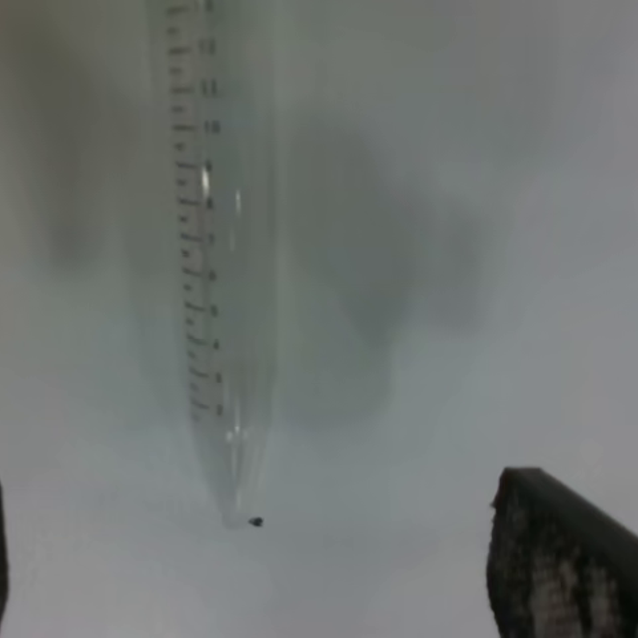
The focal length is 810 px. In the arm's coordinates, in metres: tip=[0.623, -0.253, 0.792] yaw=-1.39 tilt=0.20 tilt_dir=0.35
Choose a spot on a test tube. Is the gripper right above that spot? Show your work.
Test tube: at (218, 267)
Going straight down, the gripper lands at: (235, 414)
Gap right in the image ≈ -0.004 m
Gap up in the image ≈ 0.031 m
Image right, in the arm's axes = (cos(yaw), sin(yaw)) = (cos(-1.39), sin(-1.39)) = (0.180, -0.984)
Image up, in the arm's axes = (-sin(yaw), cos(yaw)) = (0.984, 0.180)
Move = gap right × image right + gap up × image up = -0.004 × (0.180, -0.984) + 0.031 × (0.984, 0.180) = (0.030, 0.010) m
New position = tip + move = (0.623, -0.253) + (0.030, 0.010) = (0.653, -0.243) m
Length of the move = √(0.030² + 0.010²) = 0.032 m
Lined up (within 0.02 m)? 0.032 ≥ 0.02, so no
